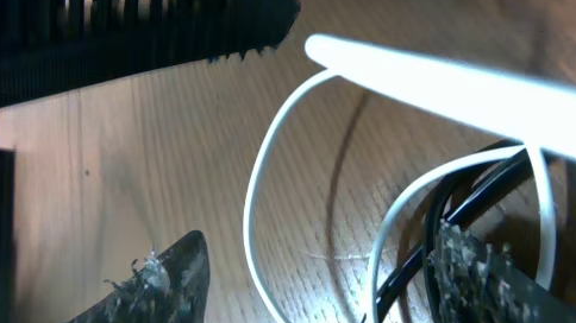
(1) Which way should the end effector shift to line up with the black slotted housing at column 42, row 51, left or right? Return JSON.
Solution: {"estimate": "left"}
